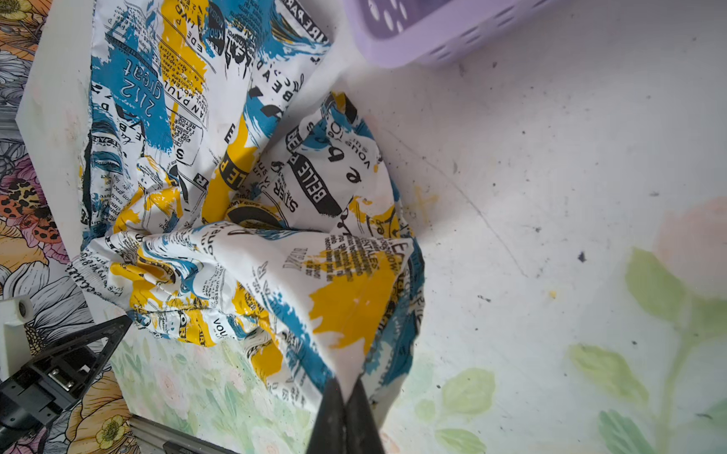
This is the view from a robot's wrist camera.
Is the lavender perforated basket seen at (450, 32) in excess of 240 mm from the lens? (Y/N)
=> N
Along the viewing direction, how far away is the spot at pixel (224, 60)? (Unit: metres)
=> About 0.25 m
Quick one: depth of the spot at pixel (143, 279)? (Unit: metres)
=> About 0.32 m
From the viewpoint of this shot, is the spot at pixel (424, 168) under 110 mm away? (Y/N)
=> N
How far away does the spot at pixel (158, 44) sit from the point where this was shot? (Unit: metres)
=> About 0.29 m
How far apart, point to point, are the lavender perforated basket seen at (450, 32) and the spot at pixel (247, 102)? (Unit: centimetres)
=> About 17 cm
